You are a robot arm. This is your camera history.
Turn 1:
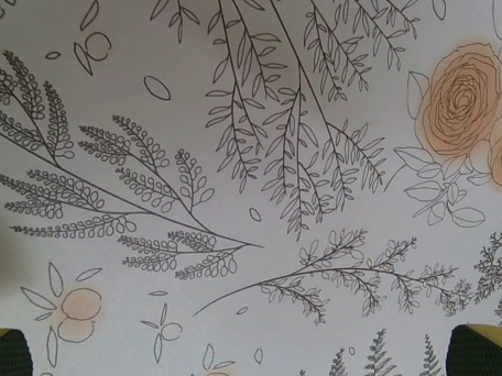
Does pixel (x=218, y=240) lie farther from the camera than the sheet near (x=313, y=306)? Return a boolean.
false
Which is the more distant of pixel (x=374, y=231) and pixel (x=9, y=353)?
pixel (x=374, y=231)
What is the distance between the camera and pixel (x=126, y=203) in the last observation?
about 110 mm
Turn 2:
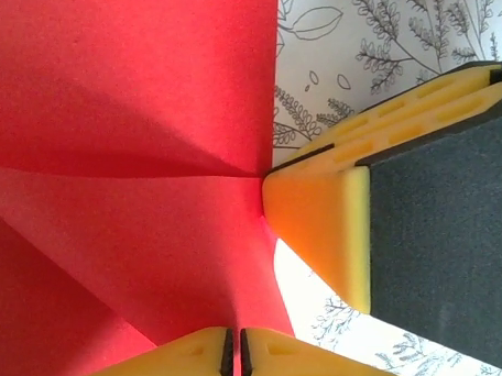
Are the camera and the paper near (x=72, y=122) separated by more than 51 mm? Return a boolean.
true
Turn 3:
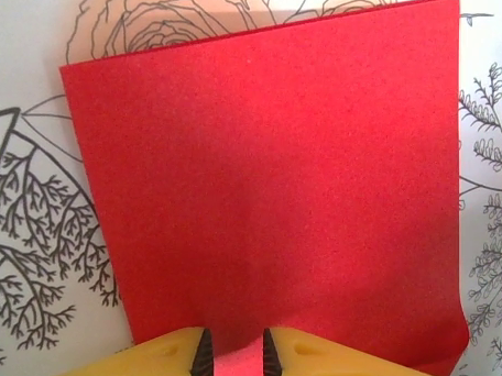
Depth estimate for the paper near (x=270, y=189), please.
about 91 mm
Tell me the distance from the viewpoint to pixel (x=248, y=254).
about 93 mm
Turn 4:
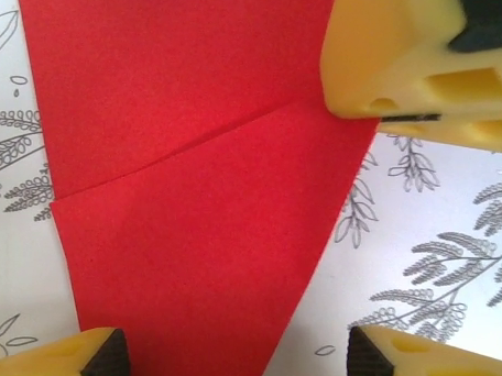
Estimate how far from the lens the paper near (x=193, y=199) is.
about 112 mm
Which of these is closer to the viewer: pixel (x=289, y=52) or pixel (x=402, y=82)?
pixel (x=402, y=82)
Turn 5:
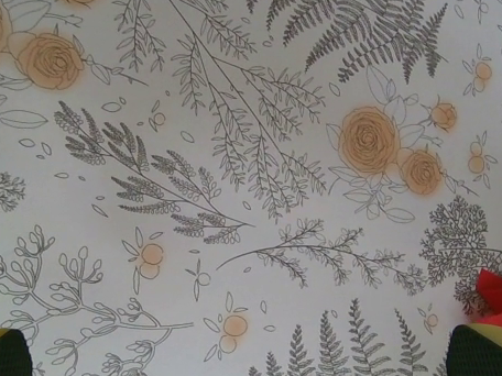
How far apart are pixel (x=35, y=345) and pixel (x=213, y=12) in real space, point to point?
about 187 mm
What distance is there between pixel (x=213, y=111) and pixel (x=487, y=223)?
about 191 mm
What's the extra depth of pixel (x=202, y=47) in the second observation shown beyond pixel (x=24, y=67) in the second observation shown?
about 23 mm
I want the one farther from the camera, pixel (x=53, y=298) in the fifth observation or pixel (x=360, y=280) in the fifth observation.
pixel (x=360, y=280) in the fifth observation
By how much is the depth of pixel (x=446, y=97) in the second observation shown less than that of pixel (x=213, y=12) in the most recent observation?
119 mm
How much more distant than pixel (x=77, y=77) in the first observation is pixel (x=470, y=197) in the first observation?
about 75 mm
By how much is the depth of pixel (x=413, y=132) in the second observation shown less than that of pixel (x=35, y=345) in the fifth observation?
100 mm
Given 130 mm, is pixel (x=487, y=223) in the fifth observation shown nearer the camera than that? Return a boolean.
false
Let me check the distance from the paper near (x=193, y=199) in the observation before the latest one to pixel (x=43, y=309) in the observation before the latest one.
about 47 mm
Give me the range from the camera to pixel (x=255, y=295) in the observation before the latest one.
about 108 mm
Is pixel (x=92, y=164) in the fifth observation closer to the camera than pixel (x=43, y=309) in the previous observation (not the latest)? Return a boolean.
false
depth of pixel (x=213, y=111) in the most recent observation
about 224 mm
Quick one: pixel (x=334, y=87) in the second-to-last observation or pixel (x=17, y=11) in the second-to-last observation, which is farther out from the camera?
pixel (x=17, y=11) in the second-to-last observation
